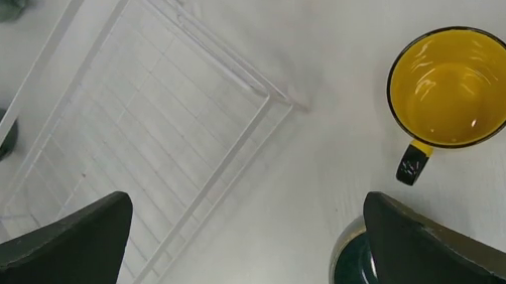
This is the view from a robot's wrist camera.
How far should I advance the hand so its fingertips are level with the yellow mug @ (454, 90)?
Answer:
~18.1 centimetres
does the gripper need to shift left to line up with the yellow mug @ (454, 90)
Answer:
No
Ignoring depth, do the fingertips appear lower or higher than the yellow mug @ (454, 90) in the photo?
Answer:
Lower
